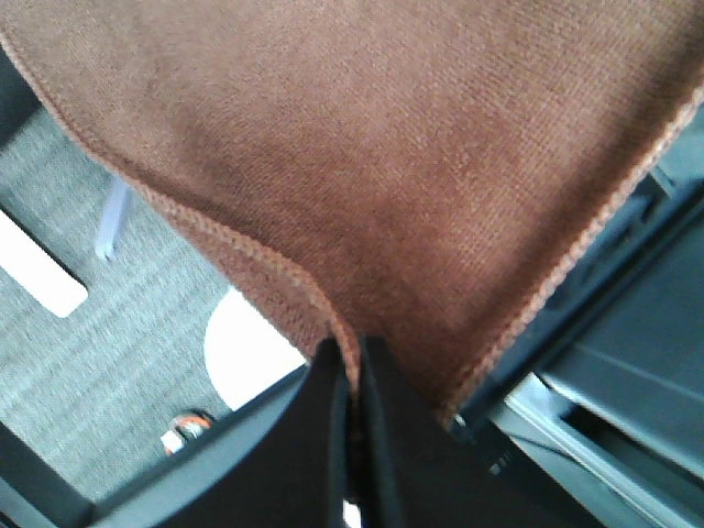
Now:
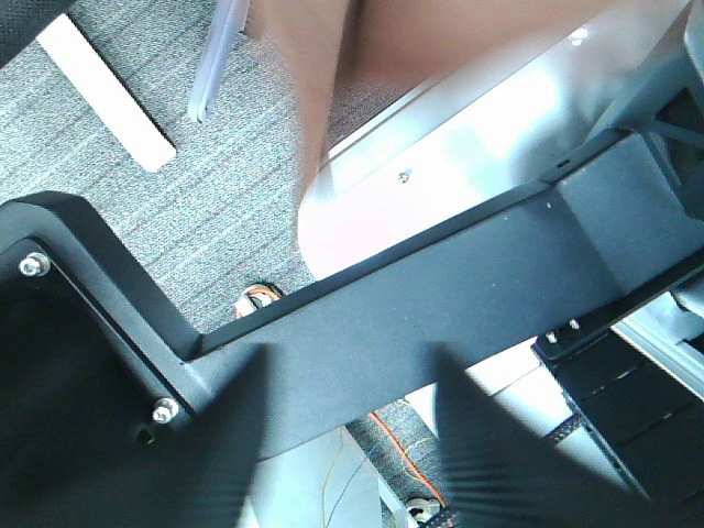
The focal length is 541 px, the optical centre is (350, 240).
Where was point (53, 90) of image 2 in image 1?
out of view
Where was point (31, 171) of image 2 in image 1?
out of view
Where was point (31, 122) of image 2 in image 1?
out of view
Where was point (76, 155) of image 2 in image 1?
out of view
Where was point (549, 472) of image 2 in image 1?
on the gripper
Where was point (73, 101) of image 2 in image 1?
out of view
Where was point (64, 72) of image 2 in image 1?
out of view
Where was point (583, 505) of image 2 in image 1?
on the gripper
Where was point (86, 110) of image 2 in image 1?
out of view
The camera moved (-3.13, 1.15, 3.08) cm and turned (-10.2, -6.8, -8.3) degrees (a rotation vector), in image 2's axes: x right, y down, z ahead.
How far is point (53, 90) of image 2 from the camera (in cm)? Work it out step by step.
Match in image 1: out of view, so can't triangulate
Estimated depth ~ 96.8 cm
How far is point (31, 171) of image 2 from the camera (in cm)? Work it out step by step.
Match in image 1: out of view, so can't triangulate
Estimated depth ~ 101.2 cm
